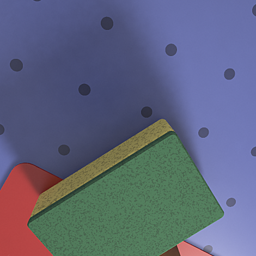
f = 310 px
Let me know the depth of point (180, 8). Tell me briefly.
Estimated at 200 mm.

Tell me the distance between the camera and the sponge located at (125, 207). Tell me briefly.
Maybe 191 mm.

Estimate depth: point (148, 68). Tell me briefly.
209 mm or so.

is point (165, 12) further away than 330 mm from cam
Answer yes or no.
No

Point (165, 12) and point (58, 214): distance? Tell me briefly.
The distance is about 143 mm.

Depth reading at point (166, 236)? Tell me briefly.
About 198 mm from the camera.

